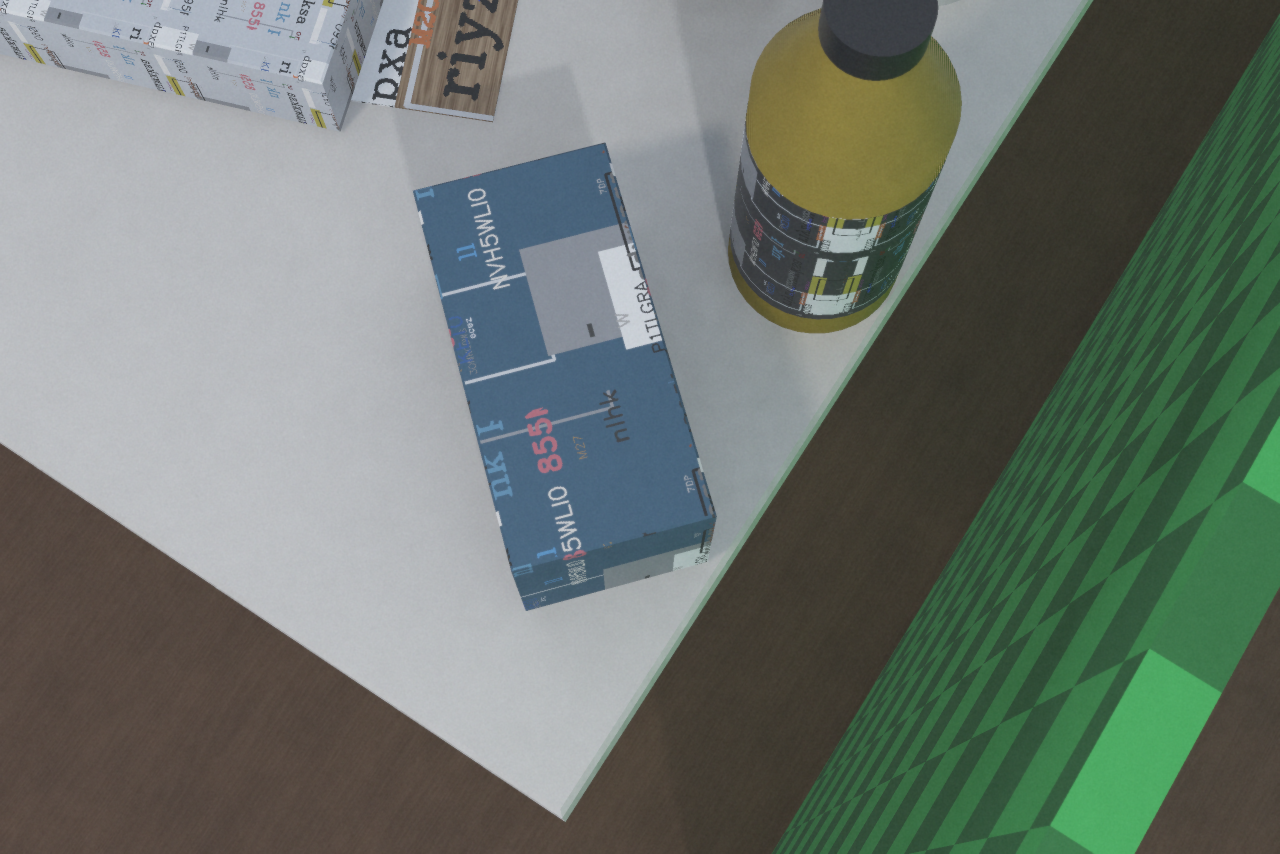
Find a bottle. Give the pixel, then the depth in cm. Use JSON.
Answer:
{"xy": [839, 160], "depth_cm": 46.0}

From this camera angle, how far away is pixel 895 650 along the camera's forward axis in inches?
56.37

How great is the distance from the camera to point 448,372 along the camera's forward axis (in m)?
0.576

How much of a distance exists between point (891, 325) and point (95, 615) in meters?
0.767

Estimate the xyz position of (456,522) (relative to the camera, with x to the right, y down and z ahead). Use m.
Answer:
(-0.063, 0.033, 0.561)

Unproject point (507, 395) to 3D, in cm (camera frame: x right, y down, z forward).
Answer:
(-4.1, -1.0, 50.2)

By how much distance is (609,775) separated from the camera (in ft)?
4.639

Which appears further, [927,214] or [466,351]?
[927,214]

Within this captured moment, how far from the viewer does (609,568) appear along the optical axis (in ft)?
1.712

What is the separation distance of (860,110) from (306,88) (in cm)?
21.8

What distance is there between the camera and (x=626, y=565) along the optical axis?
0.525 m

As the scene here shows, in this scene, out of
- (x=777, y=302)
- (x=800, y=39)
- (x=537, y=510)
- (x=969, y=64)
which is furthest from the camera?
(x=969, y=64)

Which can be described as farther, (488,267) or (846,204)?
(488,267)

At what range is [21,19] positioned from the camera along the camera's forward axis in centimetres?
57.6

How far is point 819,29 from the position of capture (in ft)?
1.435

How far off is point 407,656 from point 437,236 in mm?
141

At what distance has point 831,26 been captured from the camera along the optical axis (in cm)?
42.6

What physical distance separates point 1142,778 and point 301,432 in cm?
30.7
